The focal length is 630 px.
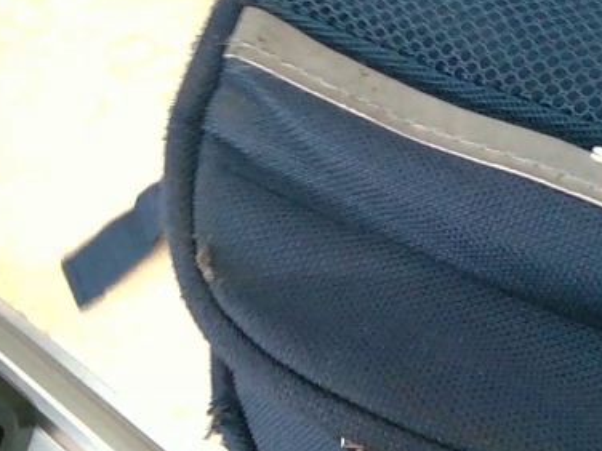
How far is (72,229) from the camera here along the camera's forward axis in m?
0.302

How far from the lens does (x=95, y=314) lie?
11.61 inches

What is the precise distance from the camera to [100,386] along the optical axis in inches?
11.52

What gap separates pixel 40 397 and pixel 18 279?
0.192ft

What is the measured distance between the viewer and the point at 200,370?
261 millimetres

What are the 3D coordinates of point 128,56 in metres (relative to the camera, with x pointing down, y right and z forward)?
(-0.071, -0.072, 0.283)

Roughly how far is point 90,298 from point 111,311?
13mm

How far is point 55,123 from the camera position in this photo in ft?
1.011

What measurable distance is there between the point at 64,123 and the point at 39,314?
9.1cm

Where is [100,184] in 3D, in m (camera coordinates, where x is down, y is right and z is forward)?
(-0.017, -0.088, 0.293)

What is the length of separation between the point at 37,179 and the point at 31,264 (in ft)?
0.133

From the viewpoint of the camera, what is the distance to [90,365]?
11.66 inches

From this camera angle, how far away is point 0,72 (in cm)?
32.9

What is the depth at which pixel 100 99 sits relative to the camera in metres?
0.292

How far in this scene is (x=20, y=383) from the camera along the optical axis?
31.8cm

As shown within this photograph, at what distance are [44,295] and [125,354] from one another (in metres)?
0.058

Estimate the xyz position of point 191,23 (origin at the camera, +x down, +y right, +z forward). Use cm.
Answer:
(-8.0, -4.2, 26.3)
